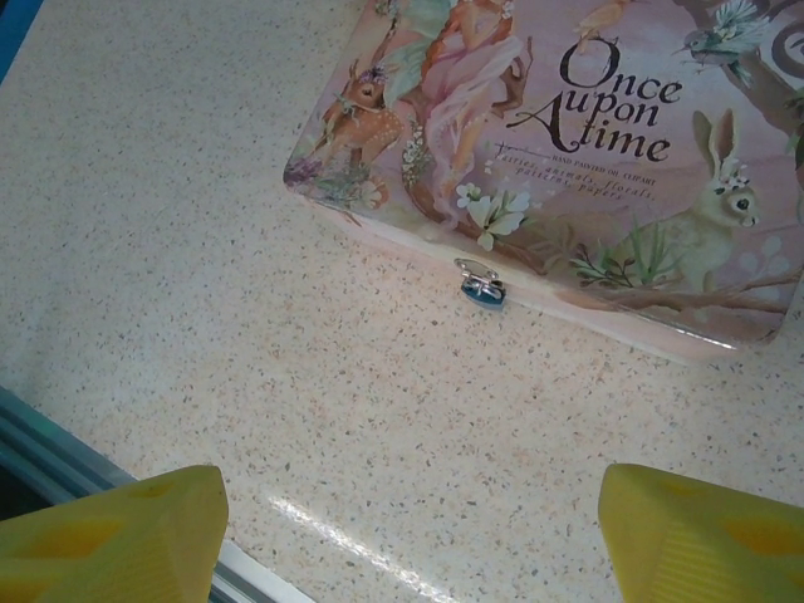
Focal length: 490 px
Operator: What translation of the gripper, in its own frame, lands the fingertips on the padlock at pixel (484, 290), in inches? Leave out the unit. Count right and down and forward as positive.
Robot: +1.6, +1.4, +6.6
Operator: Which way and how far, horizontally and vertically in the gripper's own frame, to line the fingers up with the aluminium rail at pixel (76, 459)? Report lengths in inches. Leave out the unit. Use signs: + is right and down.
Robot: -10.3, +8.1
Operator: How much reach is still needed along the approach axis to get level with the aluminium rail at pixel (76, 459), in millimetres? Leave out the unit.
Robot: 223
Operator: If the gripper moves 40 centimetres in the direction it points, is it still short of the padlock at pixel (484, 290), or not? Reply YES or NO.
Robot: NO.
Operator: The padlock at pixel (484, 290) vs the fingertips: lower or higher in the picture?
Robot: Higher.
